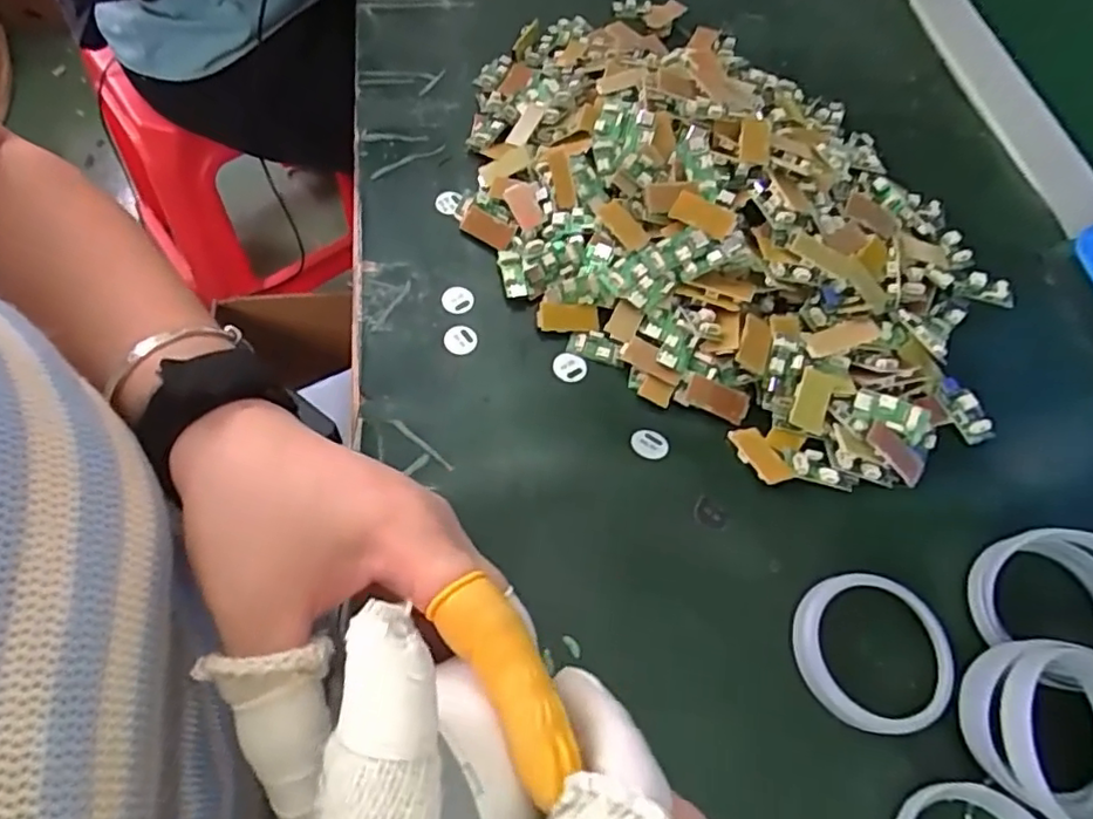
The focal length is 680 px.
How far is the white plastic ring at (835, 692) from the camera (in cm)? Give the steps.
Opposite edges: (793, 655), (953, 655)
Physical size: about 6.5 cm
Size in the image = 953 - 793 = 160 px
Depth = focal length * physical size / size in the image = 680 * 6.5 / 160 = 27.6 cm
